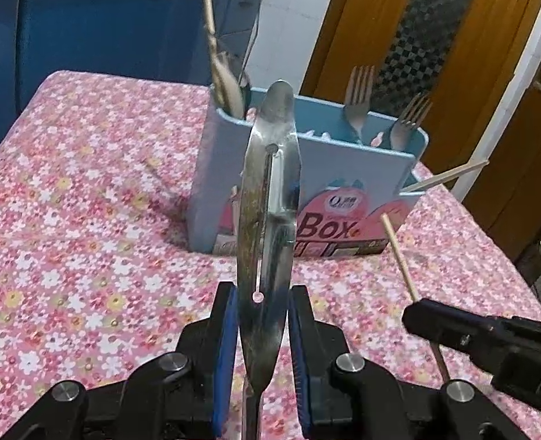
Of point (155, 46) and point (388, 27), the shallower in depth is point (155, 46).
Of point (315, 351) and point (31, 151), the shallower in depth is point (315, 351).
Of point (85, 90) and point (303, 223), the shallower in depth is point (303, 223).
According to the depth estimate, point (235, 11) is 1151 millimetres from the camera.
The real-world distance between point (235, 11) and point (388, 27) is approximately 645 millimetres.
